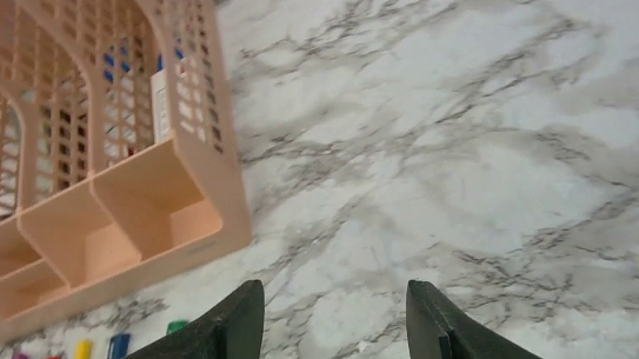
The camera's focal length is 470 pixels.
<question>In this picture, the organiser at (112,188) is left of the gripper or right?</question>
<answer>left</answer>
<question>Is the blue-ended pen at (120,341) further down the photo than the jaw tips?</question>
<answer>yes</answer>
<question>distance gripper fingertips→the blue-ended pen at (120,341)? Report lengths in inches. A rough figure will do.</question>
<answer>13</answer>
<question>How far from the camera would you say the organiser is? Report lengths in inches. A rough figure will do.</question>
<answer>15</answer>
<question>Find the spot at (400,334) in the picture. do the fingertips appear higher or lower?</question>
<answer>higher</answer>
